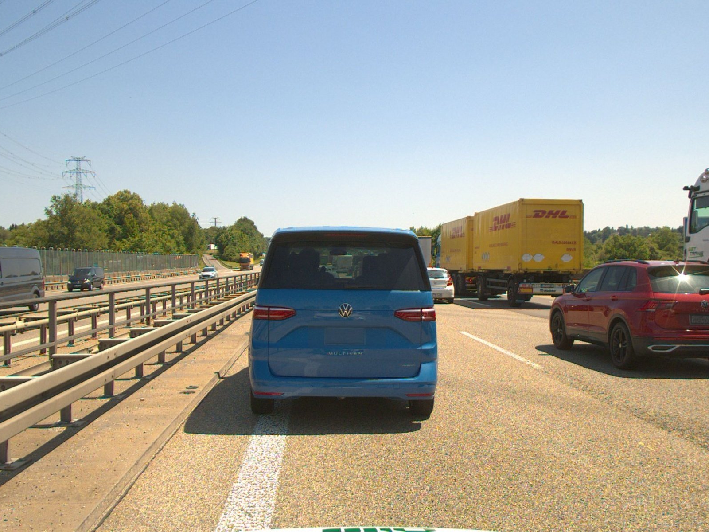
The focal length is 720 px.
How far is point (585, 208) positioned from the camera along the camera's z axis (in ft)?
91.4

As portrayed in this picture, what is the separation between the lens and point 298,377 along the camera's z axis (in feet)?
21.9

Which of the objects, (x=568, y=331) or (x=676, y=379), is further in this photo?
(x=568, y=331)

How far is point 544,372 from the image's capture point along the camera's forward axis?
34.6ft

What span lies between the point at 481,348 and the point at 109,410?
8.26 m

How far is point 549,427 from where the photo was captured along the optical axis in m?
6.91

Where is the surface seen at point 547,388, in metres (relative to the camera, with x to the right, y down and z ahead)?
(2.45, 1.48, 9.17)

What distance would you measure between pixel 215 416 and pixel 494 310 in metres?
19.6

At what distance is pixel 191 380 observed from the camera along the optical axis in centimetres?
891

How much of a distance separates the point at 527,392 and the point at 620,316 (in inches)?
131

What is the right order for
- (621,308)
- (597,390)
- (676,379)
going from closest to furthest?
(597,390), (676,379), (621,308)

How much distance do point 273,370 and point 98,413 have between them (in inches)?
69.0

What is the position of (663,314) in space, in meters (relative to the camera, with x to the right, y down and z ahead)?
(4.47, 0.66, 10.46)

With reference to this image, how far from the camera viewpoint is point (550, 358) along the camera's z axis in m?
12.1

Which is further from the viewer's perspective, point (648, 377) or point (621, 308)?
point (621, 308)

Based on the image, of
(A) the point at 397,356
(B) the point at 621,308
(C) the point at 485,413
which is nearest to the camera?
(A) the point at 397,356

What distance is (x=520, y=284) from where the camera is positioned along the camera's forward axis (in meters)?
28.0

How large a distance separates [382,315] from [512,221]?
75.3ft

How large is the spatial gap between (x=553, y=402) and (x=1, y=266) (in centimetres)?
2620

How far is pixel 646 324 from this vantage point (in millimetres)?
10567

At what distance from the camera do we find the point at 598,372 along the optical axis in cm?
1064

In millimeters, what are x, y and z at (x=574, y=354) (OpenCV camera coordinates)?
(3932, 1507, 12868)

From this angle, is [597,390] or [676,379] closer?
[597,390]
